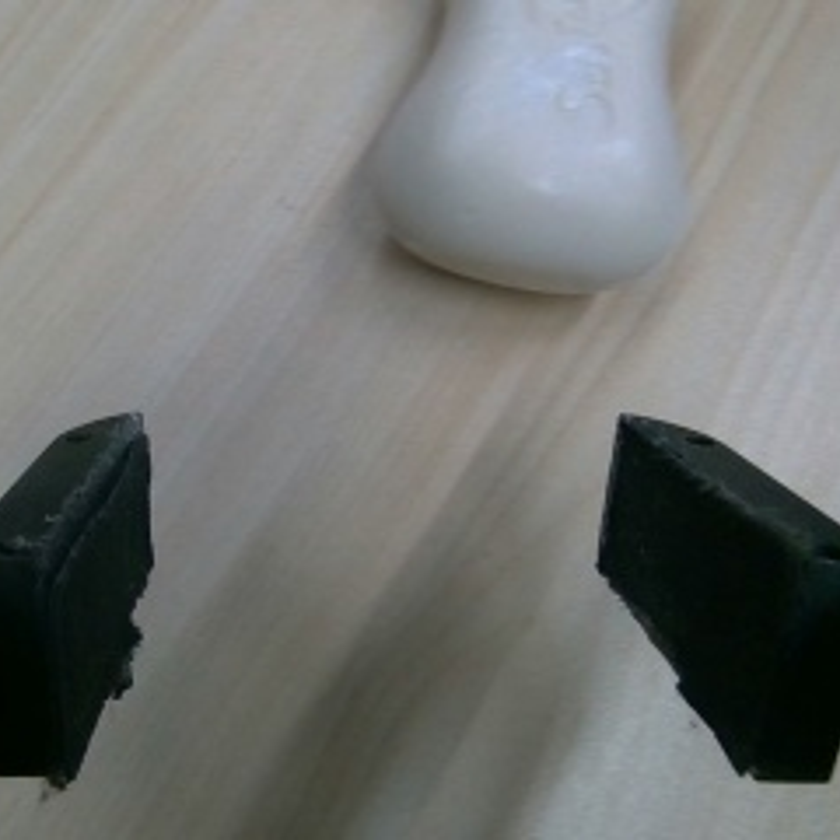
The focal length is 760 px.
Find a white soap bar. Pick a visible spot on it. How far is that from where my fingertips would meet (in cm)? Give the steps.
Where the fingertips would meet: at (376, 470), depth: about 11.4 cm
White soap bar: at (526, 166), depth: about 11.8 cm
Ahead = object depth - fingertip depth = 11.8 - 11.4 = 0.4 cm
Right of the fingertips: about 2.4 cm
Down from the fingertips: about -4.7 cm
Total distance = sqrt(ahead^2 + right^2 + down^2) = sqrt(0.4^2 + 2.4^2 + (-4.7)^2) = 5.3 cm
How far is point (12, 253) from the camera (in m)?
0.151
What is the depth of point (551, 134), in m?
0.118
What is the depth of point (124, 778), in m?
0.125
